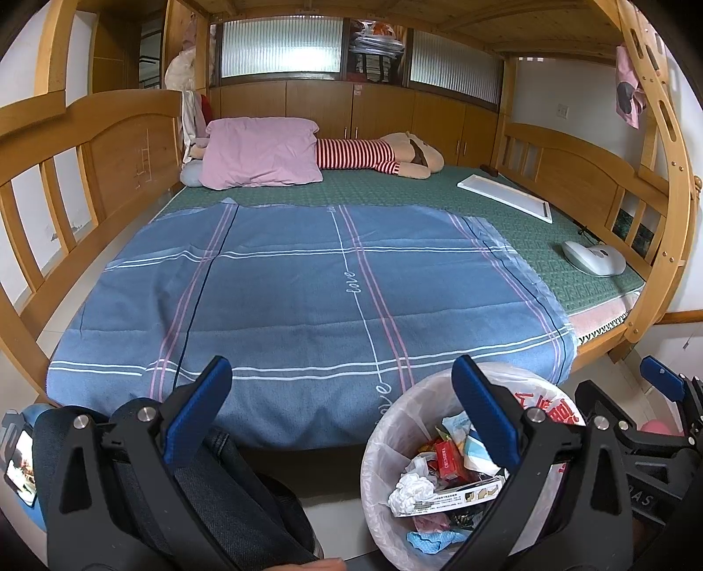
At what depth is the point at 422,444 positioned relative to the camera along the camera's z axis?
0.344 metres

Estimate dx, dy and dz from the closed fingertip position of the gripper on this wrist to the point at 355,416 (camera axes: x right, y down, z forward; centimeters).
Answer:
(1.9, 13.8, 19.0)

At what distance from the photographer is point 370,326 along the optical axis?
42.0 cm

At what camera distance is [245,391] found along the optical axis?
31.5cm

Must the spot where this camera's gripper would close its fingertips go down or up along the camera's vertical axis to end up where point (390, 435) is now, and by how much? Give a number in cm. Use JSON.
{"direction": "down", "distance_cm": 13.6}

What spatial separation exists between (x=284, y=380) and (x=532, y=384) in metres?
0.329

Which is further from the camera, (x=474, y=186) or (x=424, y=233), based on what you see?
(x=474, y=186)

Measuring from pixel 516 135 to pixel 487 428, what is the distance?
6.431 ft

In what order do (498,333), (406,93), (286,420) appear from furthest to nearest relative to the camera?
(406,93), (498,333), (286,420)

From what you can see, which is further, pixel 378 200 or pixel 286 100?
pixel 286 100

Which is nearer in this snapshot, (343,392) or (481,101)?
(343,392)

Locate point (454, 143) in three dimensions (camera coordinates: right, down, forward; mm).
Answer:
(763, -930, 1516)

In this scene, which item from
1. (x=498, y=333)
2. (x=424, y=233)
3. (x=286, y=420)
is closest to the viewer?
(x=286, y=420)

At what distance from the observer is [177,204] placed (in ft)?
2.728

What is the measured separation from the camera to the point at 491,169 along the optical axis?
1515mm

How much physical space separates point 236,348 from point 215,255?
0.911 ft

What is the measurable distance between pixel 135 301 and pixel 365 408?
1.507 feet

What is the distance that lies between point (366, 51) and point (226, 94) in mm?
902

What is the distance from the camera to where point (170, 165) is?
88.7 centimetres

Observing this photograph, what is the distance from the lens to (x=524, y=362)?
0.373m

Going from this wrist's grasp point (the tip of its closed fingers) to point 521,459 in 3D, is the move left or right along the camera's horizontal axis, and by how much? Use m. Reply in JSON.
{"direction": "right", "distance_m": 0.049}

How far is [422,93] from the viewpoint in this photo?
130.2 cm

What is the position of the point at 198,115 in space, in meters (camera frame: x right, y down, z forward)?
(-0.700, -0.828, 1.012)

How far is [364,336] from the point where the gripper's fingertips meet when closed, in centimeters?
27.6

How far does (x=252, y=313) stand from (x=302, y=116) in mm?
1341

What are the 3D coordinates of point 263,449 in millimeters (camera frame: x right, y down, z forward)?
(-102, 221, 301)

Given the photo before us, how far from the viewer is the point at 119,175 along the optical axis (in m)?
0.556
